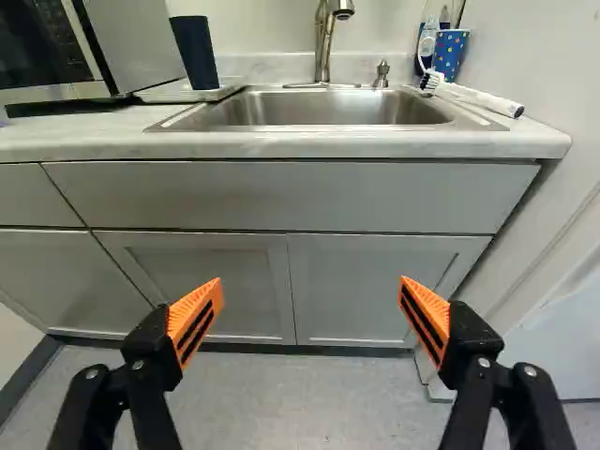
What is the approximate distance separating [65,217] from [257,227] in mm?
427

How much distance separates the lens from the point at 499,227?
461 millimetres

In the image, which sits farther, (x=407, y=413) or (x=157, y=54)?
(x=407, y=413)

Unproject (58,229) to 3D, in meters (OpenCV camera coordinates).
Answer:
(-0.586, -0.014, 0.511)

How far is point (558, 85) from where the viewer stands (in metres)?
0.36

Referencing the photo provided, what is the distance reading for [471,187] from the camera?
1.321ft

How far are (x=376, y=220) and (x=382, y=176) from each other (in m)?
0.10

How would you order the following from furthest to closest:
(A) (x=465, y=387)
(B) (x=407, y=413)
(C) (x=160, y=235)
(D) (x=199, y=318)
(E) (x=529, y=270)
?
(B) (x=407, y=413), (C) (x=160, y=235), (E) (x=529, y=270), (D) (x=199, y=318), (A) (x=465, y=387)

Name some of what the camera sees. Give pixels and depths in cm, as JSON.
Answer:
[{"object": "low white tray", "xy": [188, 92], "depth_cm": 55.8}, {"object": "blue dotted cup", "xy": [450, 52], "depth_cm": 65.7}, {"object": "dark blue cup", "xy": [195, 52], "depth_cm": 52.4}, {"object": "steel sink", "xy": [328, 112], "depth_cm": 75.1}, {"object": "white brush", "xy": [478, 97], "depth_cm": 49.0}]

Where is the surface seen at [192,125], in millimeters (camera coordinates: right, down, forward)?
(-216, -205, 416)

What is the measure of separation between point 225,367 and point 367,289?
691mm

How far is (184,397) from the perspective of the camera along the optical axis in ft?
2.71

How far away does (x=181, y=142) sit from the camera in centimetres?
36.8

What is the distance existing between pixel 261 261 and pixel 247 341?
49.0 cm

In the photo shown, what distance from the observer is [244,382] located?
86.7cm

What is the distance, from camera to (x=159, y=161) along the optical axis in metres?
0.39

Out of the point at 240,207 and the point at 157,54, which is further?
the point at 157,54

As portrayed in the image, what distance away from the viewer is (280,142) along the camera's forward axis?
36.3cm
